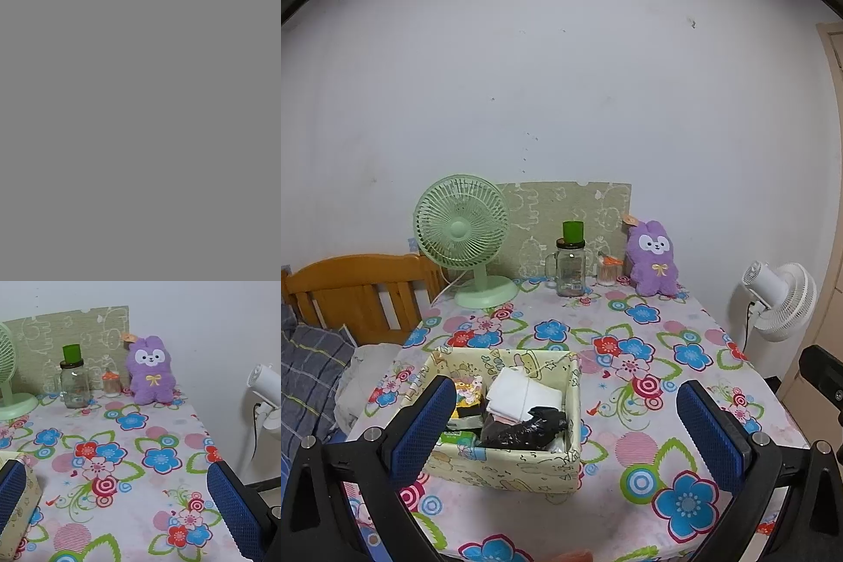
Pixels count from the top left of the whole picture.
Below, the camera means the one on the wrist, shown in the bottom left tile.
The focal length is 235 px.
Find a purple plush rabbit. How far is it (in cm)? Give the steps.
Location: (152, 371)
Edges: (127, 371), (171, 366)
Span in pixels = sqrt((171 - 127)^2 + (371 - 366)^2) = 44 px
Actual span ≈ 13.6 cm
Depth = focal length * actual span / span in pixels = 235 * 13.6 / 44 = 72.6 cm
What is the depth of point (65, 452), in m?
0.514
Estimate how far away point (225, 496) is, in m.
0.090
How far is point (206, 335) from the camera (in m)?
0.761
